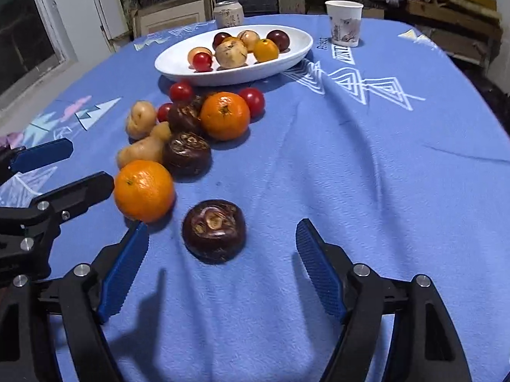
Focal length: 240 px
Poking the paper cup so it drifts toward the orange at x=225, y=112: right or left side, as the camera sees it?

Right

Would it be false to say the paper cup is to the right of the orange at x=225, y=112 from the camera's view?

No

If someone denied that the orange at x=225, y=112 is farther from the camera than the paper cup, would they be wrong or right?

Right

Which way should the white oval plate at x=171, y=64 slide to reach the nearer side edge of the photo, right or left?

Left

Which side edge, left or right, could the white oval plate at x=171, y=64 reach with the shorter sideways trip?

Left

